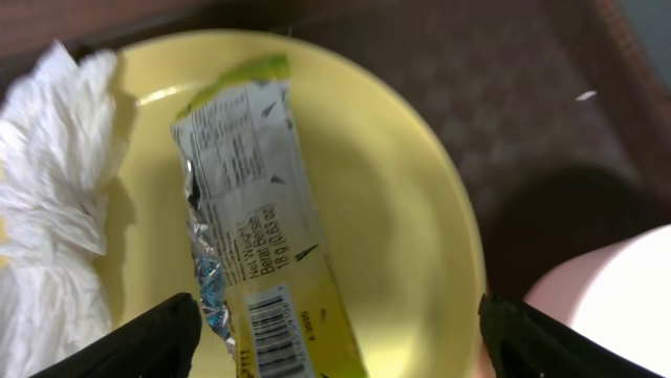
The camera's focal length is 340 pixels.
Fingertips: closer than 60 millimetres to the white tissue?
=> nope
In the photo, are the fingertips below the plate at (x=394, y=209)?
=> yep
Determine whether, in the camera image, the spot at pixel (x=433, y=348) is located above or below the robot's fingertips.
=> below
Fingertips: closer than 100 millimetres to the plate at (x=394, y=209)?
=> yep
